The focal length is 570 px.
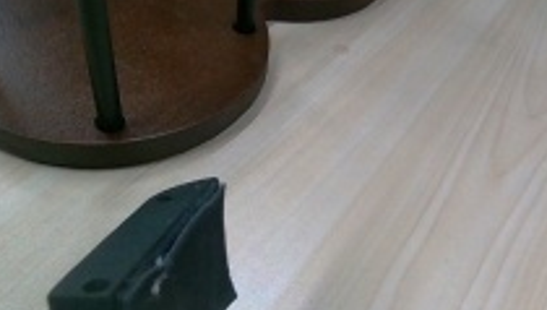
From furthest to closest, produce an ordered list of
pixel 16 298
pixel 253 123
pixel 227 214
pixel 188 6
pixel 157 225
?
pixel 188 6
pixel 253 123
pixel 227 214
pixel 16 298
pixel 157 225

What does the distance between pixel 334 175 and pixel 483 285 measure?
60 millimetres

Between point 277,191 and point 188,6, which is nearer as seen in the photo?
point 277,191

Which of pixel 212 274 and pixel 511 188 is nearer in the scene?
pixel 212 274

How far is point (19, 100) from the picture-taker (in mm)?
184

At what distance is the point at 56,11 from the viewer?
213 mm

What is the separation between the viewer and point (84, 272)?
0.237ft

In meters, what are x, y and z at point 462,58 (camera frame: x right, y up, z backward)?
(0.082, 0.042, -0.238)

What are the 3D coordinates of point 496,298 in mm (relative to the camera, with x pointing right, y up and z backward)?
(67, -44, -161)

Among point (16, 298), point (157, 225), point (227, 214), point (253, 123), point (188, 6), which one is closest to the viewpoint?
point (157, 225)

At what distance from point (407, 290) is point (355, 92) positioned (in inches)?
3.33

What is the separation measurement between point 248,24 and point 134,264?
0.152 metres

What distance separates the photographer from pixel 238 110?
196 mm

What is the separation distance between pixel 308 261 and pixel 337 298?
0.046 feet

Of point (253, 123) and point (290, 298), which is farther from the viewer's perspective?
point (253, 123)

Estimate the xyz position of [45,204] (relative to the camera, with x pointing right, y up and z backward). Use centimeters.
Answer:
(-6.3, -1.4, -17.3)

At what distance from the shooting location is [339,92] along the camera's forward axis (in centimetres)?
21.6

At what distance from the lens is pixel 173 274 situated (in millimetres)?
79

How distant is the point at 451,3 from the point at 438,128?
0.089m

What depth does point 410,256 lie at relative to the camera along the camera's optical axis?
169 millimetres

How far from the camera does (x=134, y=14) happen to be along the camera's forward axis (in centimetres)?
21.5

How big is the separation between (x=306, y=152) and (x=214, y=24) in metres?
0.061

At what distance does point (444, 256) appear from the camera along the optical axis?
0.170 m
